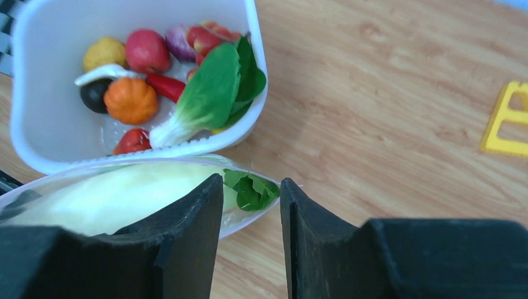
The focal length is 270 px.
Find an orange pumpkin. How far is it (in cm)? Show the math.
Location: (131, 98)
Edge pixels: (119, 78), (142, 123)
Span in the image = √((142 - 119)² + (123 - 78)²) = 51 px
Physical span ≈ 7.8 cm
Depth = focal length × physical span / span in the image = 270 × 7.8 / 51 = 41.3 cm
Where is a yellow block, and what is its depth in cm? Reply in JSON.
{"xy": [495, 144], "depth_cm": 43.0}
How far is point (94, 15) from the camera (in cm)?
42.8
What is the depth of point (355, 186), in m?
0.445
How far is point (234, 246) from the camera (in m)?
0.440
